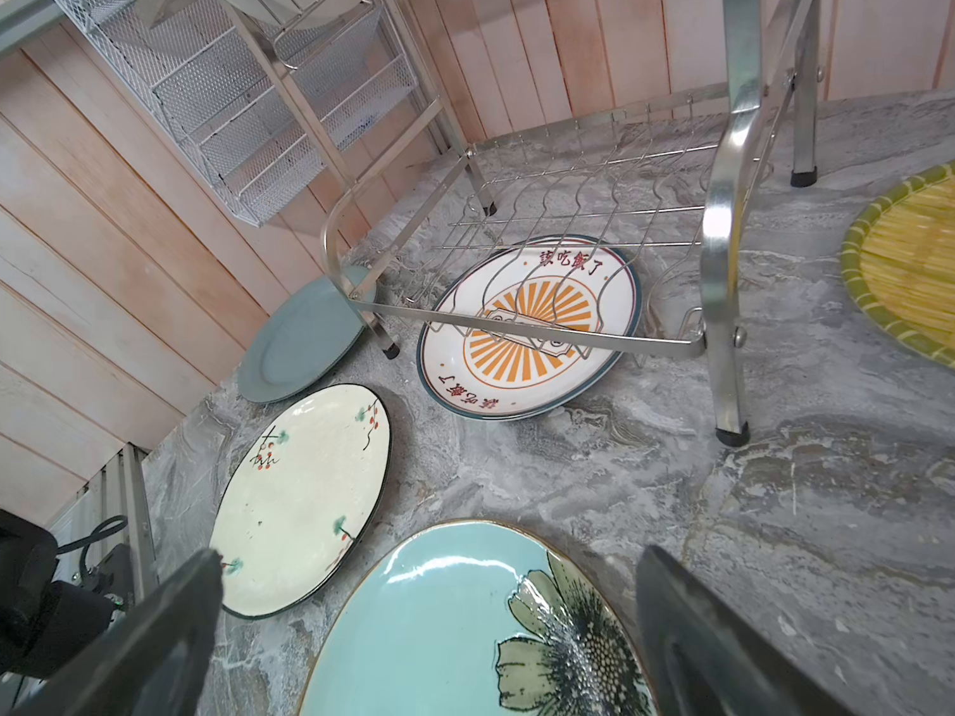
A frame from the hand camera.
Query: Sorting the image centre and the dish rack seen at column 661, row 197 by x ascending, which comes first, the centre or the object?
Result: the centre
Query: To tow the dish rack seen at column 661, row 197 further from the centre of the photo, which side of it should the rope be tied to, right or left?
Result: right
